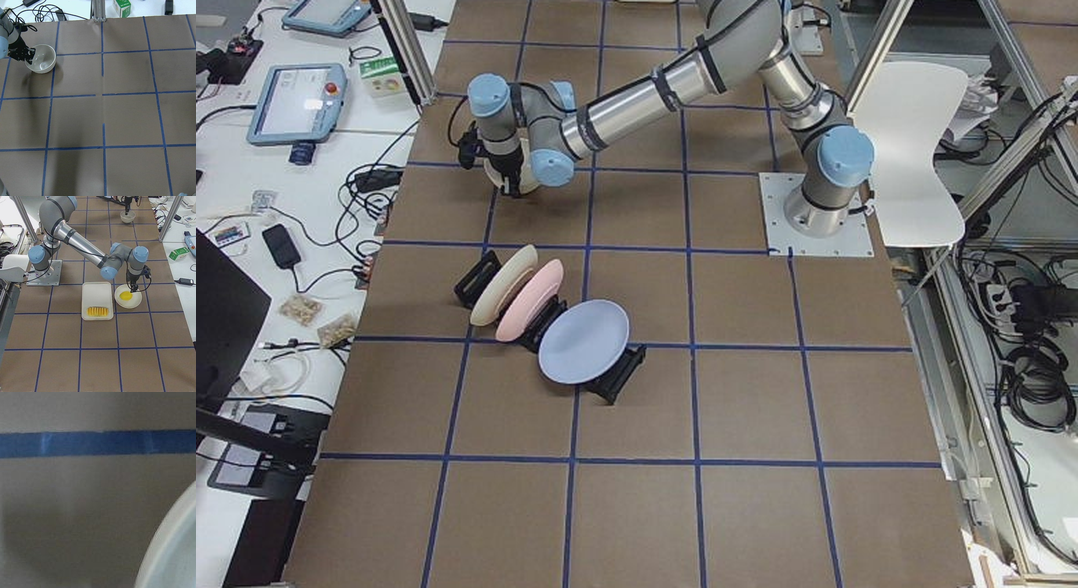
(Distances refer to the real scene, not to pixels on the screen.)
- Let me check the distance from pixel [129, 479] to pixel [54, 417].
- 4.0 cm
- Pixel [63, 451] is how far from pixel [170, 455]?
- 4.4 cm
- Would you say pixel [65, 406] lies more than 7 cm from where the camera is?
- yep
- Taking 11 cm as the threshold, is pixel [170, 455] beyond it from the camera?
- yep
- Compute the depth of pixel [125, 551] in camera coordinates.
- 18.4 cm
